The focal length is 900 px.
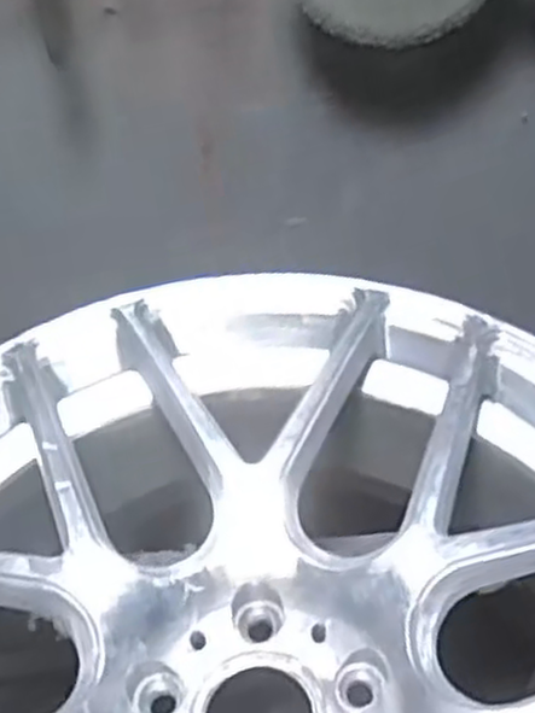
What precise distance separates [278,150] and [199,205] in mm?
84

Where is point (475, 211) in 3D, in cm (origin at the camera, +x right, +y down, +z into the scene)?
(16.9, -11.8, 73.1)

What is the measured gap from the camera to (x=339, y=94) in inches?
24.53

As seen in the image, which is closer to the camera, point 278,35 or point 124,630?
point 124,630

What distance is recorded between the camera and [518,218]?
2.416ft

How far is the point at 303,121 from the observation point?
644 mm

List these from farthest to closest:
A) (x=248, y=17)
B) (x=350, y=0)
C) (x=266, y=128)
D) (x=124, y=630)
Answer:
(x=266, y=128)
(x=248, y=17)
(x=350, y=0)
(x=124, y=630)

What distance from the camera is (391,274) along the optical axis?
0.773 metres

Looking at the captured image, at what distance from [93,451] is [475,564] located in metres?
0.332

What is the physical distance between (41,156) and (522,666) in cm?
64.0

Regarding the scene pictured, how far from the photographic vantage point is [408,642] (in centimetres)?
44.9

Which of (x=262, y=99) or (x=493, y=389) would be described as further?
(x=262, y=99)

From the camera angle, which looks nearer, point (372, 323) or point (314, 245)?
point (372, 323)

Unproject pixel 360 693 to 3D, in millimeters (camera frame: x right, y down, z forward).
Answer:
(49, 178, 475)

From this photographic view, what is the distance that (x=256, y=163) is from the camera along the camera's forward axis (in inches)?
26.56

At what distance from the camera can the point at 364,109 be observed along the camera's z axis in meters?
0.634

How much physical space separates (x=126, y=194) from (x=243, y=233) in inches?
3.84

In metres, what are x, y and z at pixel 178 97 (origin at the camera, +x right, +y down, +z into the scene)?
(-0.061, -0.179, 0.627)

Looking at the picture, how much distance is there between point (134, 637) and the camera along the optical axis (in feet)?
1.522

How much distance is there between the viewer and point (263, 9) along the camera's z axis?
0.570 m

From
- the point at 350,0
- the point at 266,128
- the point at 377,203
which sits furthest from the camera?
the point at 377,203

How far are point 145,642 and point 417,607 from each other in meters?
0.140

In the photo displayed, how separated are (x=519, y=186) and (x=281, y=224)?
0.191m
